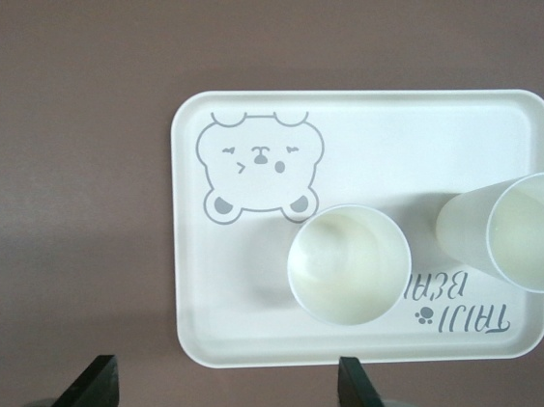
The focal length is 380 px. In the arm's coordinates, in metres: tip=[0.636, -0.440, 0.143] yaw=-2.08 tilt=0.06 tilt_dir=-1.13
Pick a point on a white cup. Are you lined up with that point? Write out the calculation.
White cup: pixel (350, 256)
Where the gripper would land: (233, 304)
Error right in the picture ≈ 0.098 m
Error up in the picture ≈ 0.038 m
Picture right, in the arm's axes = (cos(yaw), sin(yaw)) = (cos(-2.08), sin(-2.08)) = (-0.487, -0.873)
Picture up, in the arm's axes = (-sin(yaw), cos(yaw)) = (0.873, -0.487)
Move = error right * picture right + error up * picture up = 0.098 * (-0.487, -0.873) + 0.038 * (0.873, -0.487) = (-0.015, -0.104) m
New position = tip + move = (0.636, -0.440) + (-0.015, -0.104) = (0.621, -0.544) m
Distance to move = sqrt((-0.015)^2 + (-0.104)^2) = 0.105 m
Lined up (within 0.02 m)? 0.105 >= 0.02, so no
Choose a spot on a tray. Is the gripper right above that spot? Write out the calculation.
Tray: pixel (264, 159)
Where the gripper would land: (233, 304)
Error right in the picture ≈ 0.028 m
Error up in the picture ≈ 0.119 m
Picture right, in the arm's axes = (cos(yaw), sin(yaw)) = (cos(-2.08), sin(-2.08)) = (-0.487, -0.873)
Picture up, in the arm's axes = (-sin(yaw), cos(yaw)) = (0.873, -0.487)
Move = error right * picture right + error up * picture up = 0.028 * (-0.487, -0.873) + 0.119 * (0.873, -0.487) = (0.090, -0.082) m
New position = tip + move = (0.636, -0.440) + (0.090, -0.082) = (0.726, -0.522) m
Distance to move = sqrt(0.090^2 + (-0.082)^2) = 0.122 m
Lined up (within 0.02 m)? 0.122 >= 0.02, so no
